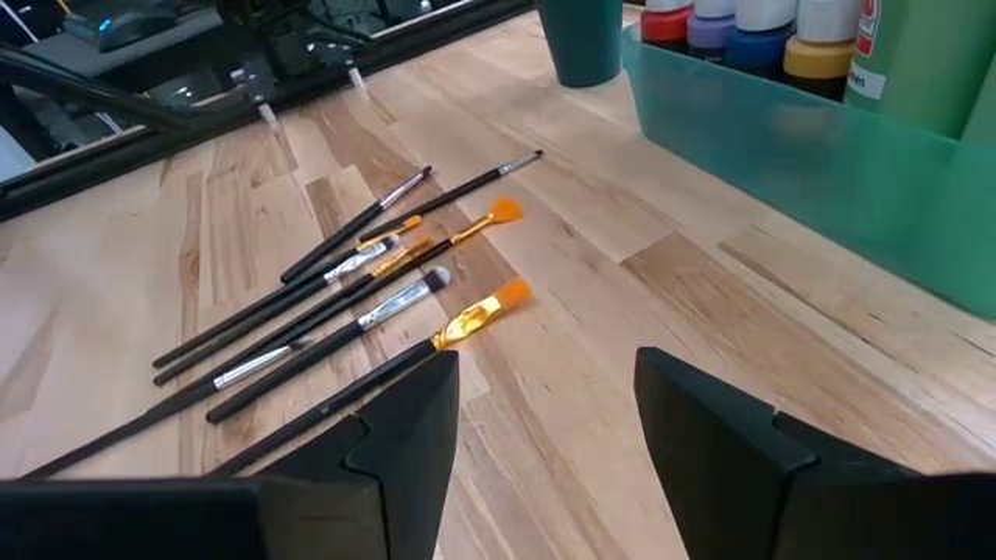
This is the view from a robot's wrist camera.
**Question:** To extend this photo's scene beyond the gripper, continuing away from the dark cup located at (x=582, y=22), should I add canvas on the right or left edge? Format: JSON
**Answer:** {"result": "left"}

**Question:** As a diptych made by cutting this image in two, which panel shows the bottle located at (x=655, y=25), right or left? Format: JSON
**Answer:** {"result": "right"}

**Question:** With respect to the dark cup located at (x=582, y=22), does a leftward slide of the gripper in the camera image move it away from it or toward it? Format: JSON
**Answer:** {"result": "away from it"}

